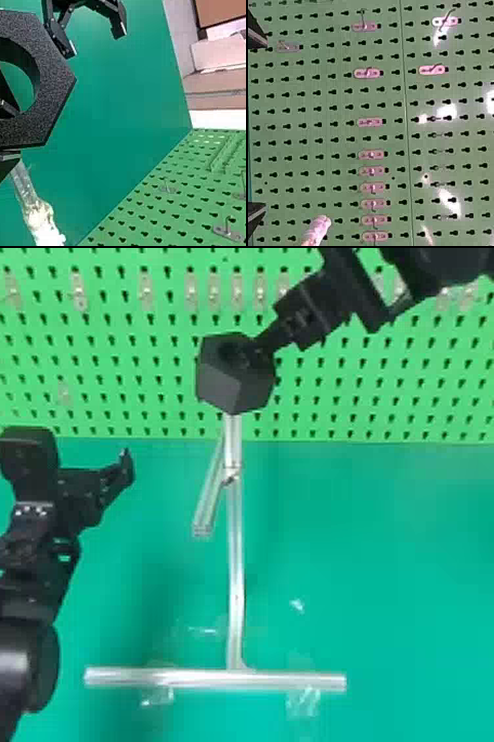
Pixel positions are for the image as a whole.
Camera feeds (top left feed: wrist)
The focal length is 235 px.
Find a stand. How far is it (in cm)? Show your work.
Position in the image: (41, 218)
Endpoints: (23, 219), (51, 205)
Apparent size = √((51 − 23)² + (219 − 205)²) = 31 px
True size ≈ 4.3 cm
Depth = focal length × true size ÷ apparent size = 235 × 4.3 ÷ 31 = 32.6 cm
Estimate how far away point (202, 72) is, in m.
2.716
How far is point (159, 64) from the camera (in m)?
1.035
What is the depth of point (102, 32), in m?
0.814
